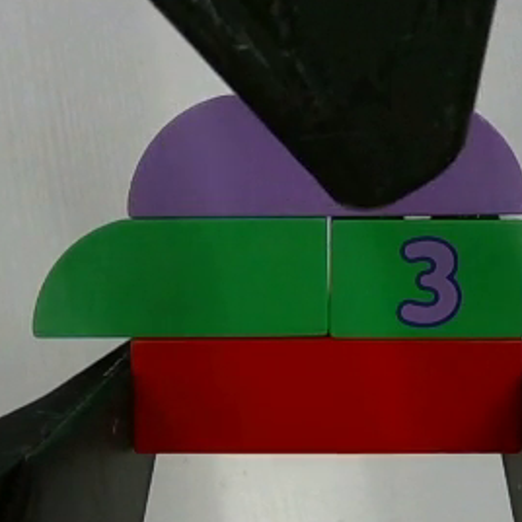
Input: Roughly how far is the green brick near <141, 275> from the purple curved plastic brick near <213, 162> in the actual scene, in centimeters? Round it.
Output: Approx. 2 centimeters.
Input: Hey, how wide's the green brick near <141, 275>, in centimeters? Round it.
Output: Approx. 2 centimeters.
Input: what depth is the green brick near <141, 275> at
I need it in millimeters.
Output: Approx. 120 millimeters.
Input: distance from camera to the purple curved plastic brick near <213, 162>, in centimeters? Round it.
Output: Approx. 12 centimeters.
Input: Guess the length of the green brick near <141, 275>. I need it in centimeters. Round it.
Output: Approx. 4 centimeters.
